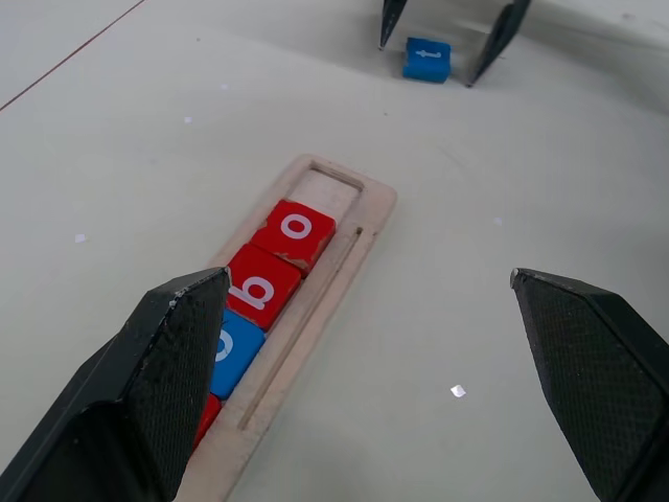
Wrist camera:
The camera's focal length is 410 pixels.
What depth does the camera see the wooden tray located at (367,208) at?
around 21.0 cm
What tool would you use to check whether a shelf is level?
A spirit level
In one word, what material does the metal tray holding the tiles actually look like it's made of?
Wood
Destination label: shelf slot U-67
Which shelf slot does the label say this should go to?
It should go to shelf slot U-67.
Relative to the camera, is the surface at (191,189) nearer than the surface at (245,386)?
no
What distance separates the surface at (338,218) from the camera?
around 20.8 cm
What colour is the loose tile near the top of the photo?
The loose tile is blue.
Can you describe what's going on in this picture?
A pale wooden tray holding red and blue lettered tiles lies on a light-coloured surface, with black gripper fingers on either side of the view. Near the top, another blue tile sits between two dark pointed tips. A few small white specks are scattered over the surface.
